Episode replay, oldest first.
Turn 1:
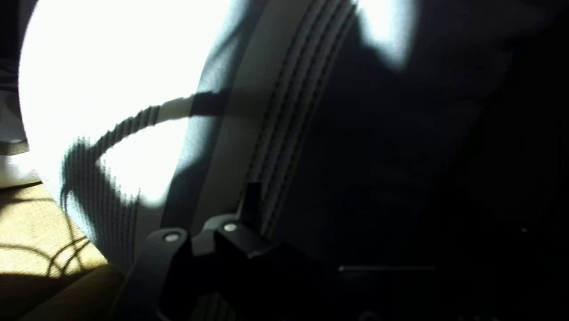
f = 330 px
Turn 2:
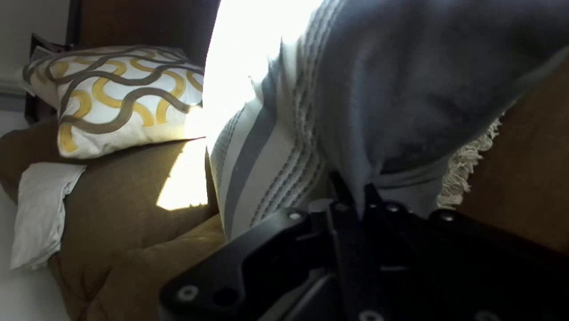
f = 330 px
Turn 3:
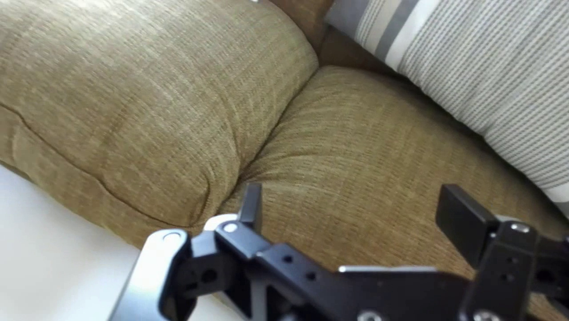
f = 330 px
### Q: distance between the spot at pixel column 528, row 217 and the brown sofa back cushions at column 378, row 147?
23.9 centimeters

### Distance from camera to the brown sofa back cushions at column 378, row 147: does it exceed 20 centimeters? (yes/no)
Yes

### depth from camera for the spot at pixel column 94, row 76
41.7 centimeters

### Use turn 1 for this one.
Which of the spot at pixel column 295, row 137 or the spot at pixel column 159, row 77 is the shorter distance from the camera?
The spot at pixel column 295, row 137

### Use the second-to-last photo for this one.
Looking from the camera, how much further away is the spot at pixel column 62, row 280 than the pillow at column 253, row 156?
44.3 centimeters

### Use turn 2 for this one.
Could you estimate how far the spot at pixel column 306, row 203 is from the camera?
16.5 centimeters

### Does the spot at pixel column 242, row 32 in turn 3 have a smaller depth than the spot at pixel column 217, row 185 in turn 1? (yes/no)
No

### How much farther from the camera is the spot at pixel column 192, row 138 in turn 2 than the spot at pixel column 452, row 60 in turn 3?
33.1 centimeters

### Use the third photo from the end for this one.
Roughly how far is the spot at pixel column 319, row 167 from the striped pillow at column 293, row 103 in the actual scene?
3.9 centimeters

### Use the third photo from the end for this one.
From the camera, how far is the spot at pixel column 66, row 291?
44.7 centimeters

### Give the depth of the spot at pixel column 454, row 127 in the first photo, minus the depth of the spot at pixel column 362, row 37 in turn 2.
3.9 centimeters

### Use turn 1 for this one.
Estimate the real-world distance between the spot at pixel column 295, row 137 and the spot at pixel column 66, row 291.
44.7 centimeters

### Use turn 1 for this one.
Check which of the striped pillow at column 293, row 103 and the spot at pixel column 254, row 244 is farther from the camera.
The striped pillow at column 293, row 103

